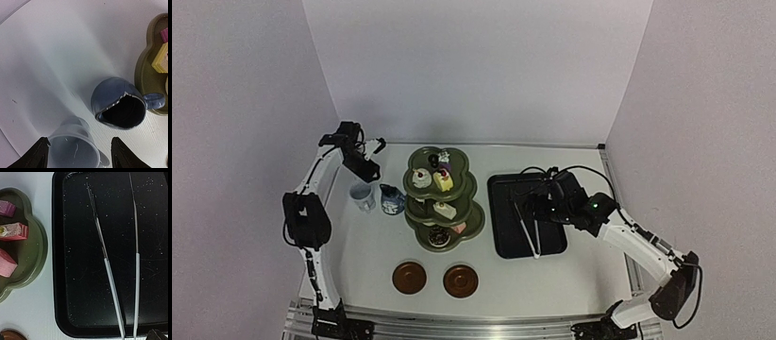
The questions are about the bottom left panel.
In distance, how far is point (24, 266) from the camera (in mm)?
362

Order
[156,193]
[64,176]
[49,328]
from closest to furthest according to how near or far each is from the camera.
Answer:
[156,193]
[49,328]
[64,176]

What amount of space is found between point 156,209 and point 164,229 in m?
0.04

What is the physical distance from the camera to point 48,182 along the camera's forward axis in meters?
0.38

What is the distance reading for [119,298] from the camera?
30.5 centimetres

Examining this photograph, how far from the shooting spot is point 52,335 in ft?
1.08

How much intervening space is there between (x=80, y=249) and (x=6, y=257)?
15.5 centimetres

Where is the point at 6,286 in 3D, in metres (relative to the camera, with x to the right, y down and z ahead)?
(-0.162, 0.065, 0.358)

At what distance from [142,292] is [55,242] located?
0.18 metres

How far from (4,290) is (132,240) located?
27.7 cm

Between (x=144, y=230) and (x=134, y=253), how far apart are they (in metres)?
0.04

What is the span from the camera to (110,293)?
31.0 centimetres

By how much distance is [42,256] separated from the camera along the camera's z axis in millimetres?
349

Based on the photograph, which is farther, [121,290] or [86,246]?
[86,246]

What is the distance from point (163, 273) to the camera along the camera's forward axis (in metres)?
0.29

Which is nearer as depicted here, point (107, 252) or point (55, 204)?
point (107, 252)

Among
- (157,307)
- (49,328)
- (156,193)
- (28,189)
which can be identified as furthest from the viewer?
(28,189)

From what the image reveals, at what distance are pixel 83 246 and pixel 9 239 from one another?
162mm

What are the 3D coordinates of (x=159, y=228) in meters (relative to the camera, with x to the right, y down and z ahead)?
(0.133, -0.047, 0.302)

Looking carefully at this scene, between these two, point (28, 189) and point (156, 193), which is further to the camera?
point (28, 189)

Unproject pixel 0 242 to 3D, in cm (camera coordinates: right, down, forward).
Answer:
(-18.9, -2.9, 38.7)

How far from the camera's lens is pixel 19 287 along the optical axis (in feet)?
1.17

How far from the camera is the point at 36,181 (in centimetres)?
39.5
